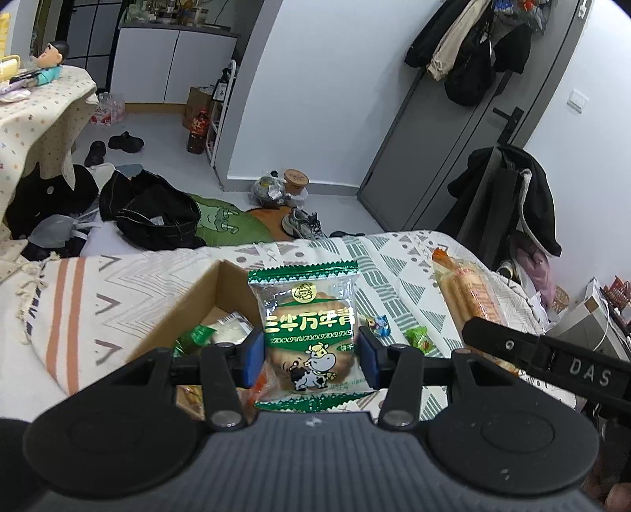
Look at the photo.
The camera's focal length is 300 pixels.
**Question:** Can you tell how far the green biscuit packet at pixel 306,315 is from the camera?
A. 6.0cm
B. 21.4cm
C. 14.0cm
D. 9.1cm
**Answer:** C. 14.0cm

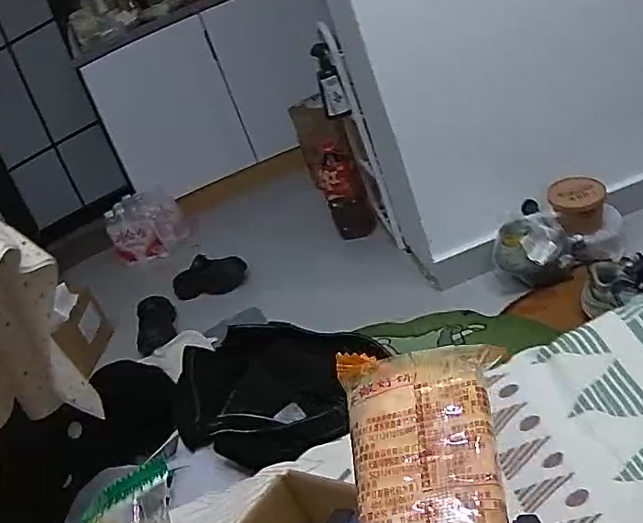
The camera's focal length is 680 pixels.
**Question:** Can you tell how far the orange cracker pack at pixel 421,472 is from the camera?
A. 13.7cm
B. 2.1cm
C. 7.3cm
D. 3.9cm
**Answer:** A. 13.7cm

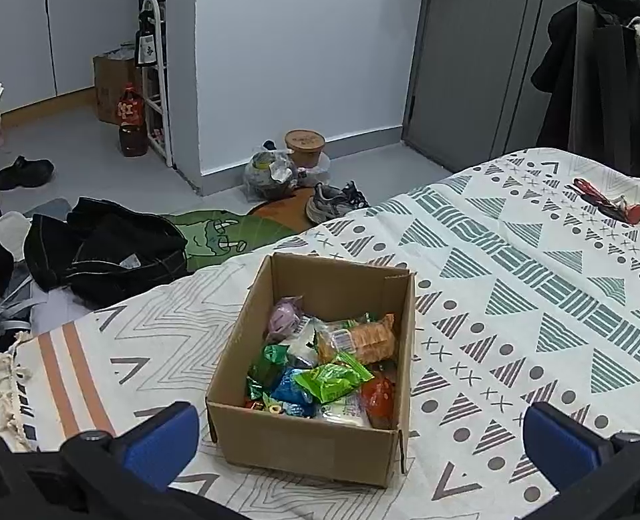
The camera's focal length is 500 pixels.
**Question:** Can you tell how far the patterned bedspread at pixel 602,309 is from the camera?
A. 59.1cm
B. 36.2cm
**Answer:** A. 59.1cm

